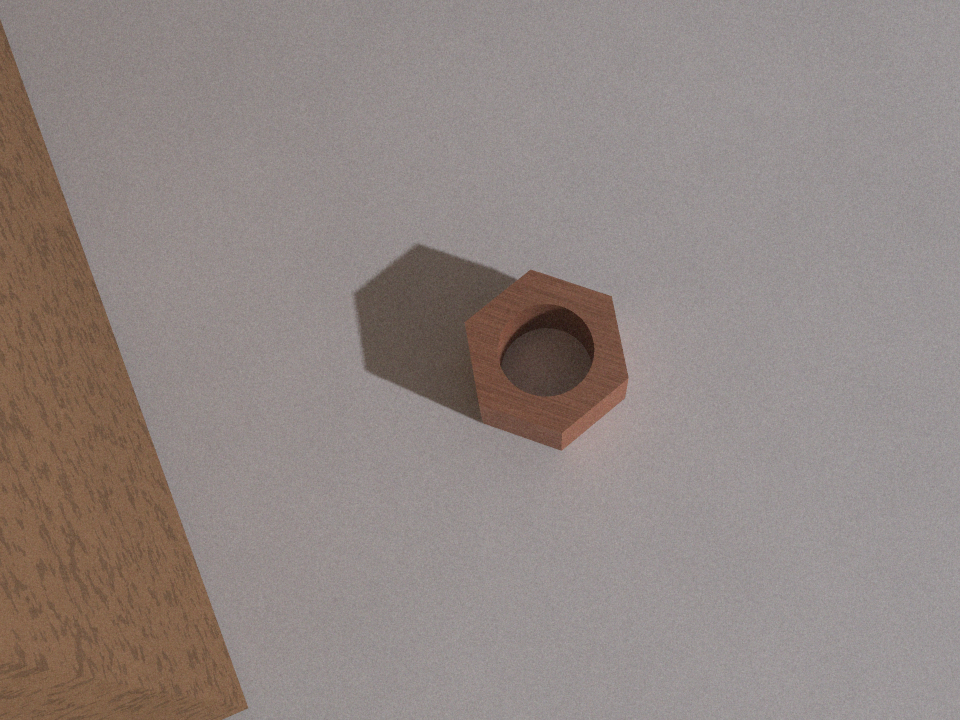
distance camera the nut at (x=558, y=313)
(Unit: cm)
30.3 cm
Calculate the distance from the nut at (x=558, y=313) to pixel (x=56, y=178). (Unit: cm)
12.5 cm
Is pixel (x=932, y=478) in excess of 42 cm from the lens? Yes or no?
no
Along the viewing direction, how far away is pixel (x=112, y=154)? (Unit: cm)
33.2 cm
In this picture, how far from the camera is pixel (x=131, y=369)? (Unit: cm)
31.7 cm
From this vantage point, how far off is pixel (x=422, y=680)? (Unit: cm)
29.4 cm
